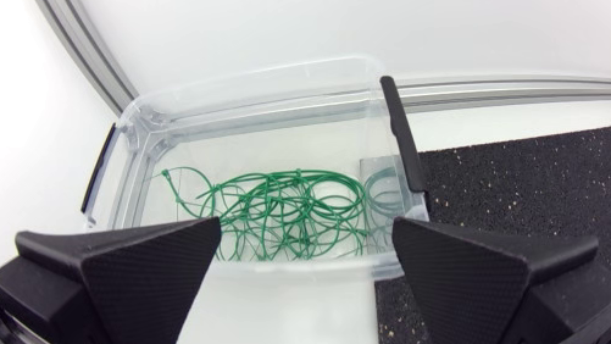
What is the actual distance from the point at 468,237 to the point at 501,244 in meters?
0.012

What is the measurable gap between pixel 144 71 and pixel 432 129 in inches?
18.58

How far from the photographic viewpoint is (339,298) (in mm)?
295

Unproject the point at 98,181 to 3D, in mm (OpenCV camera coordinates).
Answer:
(-202, 13, 215)

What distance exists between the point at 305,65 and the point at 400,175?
13.7 centimetres

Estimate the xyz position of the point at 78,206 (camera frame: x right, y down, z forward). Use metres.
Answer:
(-0.323, 0.057, 0.296)

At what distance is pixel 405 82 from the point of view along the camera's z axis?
40.2cm

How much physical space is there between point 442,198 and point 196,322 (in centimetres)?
35.2

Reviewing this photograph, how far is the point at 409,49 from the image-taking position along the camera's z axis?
364 mm

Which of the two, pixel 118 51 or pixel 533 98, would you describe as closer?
pixel 118 51

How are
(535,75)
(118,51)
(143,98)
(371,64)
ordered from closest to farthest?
(371,64)
(143,98)
(118,51)
(535,75)

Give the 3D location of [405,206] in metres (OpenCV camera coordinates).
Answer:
(0.065, 0.023, 0.171)

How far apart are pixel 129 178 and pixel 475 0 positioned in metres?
0.524

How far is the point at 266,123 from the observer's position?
17.05 inches

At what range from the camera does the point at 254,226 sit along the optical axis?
1.143ft

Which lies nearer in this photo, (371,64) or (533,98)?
(371,64)

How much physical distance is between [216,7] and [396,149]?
29.4 centimetres

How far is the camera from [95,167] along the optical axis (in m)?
0.220

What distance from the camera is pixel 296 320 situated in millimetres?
289

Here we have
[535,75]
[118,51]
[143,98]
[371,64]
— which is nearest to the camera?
[371,64]

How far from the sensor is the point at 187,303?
0.081 m

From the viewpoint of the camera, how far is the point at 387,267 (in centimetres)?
14.7

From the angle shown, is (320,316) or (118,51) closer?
(320,316)
